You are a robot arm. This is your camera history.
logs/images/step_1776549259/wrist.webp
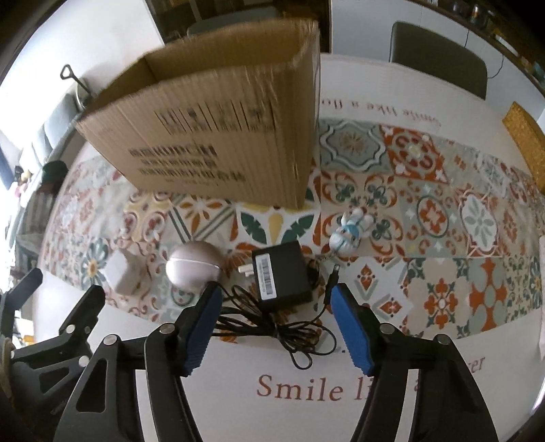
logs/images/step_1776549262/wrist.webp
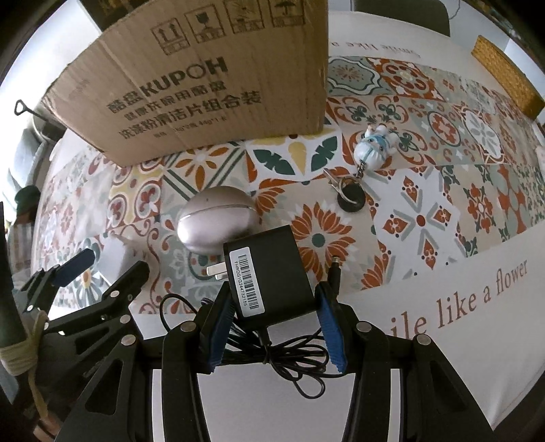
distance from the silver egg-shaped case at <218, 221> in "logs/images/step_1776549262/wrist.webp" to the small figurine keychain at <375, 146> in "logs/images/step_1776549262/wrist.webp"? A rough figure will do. 129 mm
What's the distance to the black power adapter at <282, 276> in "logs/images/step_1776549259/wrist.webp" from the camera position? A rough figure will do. 160 mm
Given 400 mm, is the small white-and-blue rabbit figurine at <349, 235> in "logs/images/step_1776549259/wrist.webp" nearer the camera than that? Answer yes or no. yes
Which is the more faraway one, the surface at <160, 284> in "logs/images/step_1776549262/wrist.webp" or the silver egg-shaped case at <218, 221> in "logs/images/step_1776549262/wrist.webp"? the surface at <160, 284> in "logs/images/step_1776549262/wrist.webp"
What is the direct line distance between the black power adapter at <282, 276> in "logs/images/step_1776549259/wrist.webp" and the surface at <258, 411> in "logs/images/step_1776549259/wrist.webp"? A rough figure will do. 141 mm
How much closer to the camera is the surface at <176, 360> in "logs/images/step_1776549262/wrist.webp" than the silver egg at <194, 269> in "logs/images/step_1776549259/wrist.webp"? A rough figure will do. 126 mm
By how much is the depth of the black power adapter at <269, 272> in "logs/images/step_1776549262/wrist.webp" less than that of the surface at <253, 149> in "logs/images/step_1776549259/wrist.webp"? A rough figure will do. 27 mm
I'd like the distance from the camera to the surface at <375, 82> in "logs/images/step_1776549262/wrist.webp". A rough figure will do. 186 mm
